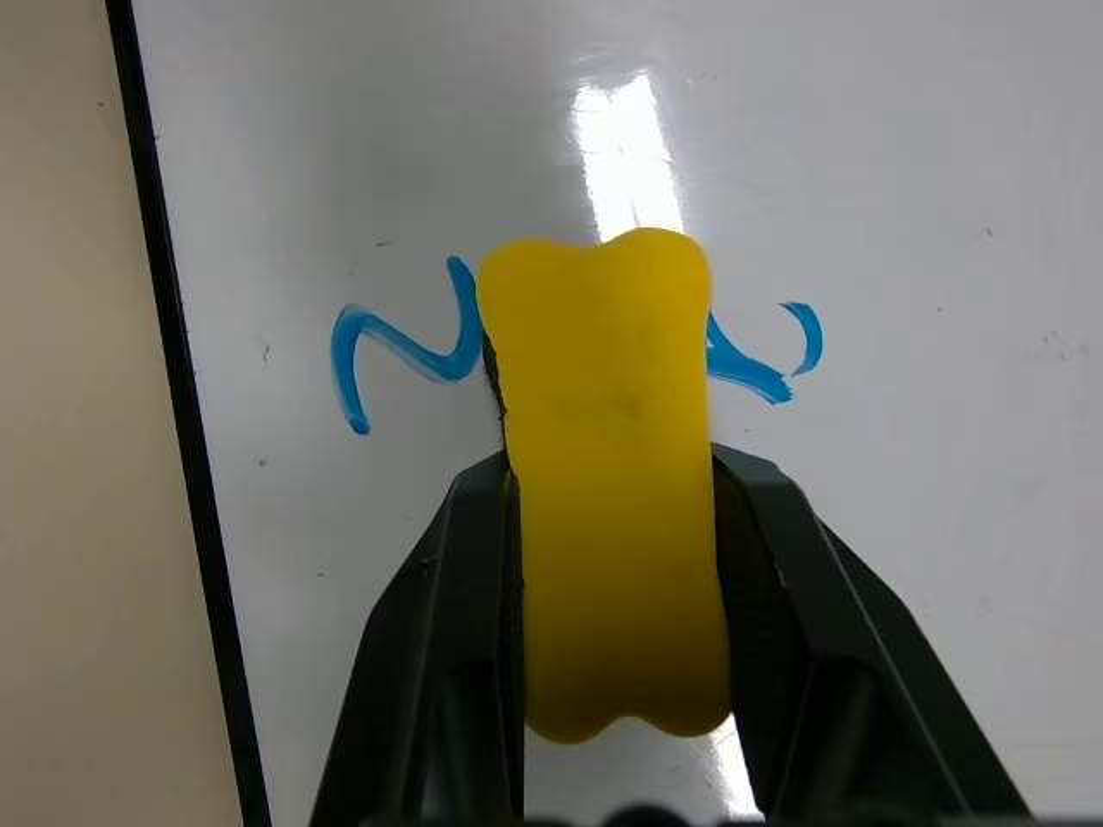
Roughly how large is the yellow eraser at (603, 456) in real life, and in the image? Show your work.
Real span ≈ 5.8 cm
Opposite edges: (592, 249), (618, 717)
Span in pixels = sqrt((618 - 592)^2 + (717 - 249)^2) = 469 px
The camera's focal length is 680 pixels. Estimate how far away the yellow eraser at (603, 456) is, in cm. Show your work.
Depth = focal length * real span / span in pixels = 680 * 5.8 / 469 = 8.4 cm
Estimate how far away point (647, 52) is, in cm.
12.8
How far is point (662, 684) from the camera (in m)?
0.079
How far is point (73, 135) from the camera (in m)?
0.131
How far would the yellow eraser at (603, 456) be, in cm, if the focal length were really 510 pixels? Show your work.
Depth = focal length * real span / span in pixels = 510 * 5.8 / 469 = 6.3 cm
